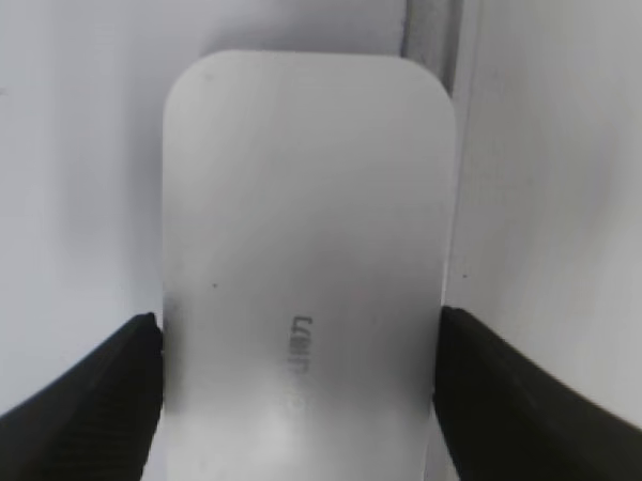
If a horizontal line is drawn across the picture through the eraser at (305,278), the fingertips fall below it.
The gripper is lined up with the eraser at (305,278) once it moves 2 mm right and 22 mm up.
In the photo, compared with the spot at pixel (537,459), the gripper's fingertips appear higher.
